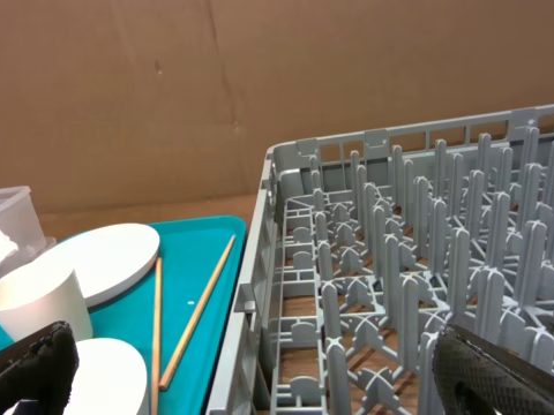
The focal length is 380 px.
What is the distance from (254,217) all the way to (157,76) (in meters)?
0.355

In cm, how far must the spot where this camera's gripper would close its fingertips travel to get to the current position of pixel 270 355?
20.1

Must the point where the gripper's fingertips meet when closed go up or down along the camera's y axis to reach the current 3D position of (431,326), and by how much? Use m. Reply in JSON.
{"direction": "down", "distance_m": 0.056}

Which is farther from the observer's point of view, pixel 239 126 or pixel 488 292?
pixel 239 126

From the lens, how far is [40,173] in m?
0.681

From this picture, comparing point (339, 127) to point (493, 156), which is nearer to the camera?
point (493, 156)

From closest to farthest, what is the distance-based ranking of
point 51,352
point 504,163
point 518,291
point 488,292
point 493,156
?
point 51,352
point 488,292
point 518,291
point 504,163
point 493,156

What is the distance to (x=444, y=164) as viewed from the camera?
19.27 inches

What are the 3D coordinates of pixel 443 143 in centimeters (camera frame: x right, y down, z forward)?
(20.9, -8.1, 48.4)

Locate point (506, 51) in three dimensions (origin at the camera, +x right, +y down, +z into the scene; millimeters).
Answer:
(304, -208, 513)

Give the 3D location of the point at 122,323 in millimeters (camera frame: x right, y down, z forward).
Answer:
(-162, 122, 384)

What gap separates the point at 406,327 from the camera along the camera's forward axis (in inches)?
10.37

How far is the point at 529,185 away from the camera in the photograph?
0.392 m

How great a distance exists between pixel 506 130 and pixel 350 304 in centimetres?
35.0

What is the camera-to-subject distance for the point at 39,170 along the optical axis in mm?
678

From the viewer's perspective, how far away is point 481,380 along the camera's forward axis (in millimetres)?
79

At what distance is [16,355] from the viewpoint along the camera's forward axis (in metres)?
0.071

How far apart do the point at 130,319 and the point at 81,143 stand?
394mm

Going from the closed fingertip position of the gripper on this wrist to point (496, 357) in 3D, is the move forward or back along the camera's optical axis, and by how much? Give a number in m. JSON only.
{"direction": "back", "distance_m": 0.018}

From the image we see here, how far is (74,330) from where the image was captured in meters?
0.330

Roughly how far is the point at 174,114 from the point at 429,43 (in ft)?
1.270

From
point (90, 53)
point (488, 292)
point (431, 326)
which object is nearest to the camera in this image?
point (488, 292)

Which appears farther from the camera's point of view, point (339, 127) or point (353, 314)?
point (339, 127)

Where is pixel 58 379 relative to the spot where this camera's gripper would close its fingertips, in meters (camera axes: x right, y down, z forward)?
(-0.045, 0.006, -0.010)

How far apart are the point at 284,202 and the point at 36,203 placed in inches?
20.62

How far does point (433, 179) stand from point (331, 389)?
0.366 metres

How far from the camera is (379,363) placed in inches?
11.50
